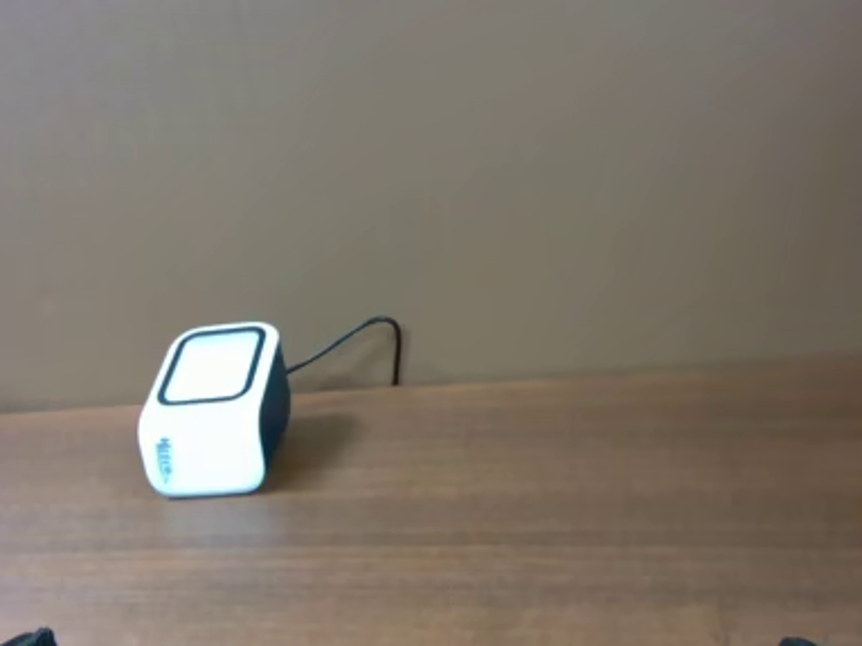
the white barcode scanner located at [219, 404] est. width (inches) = 4
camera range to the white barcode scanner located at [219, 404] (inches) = 20
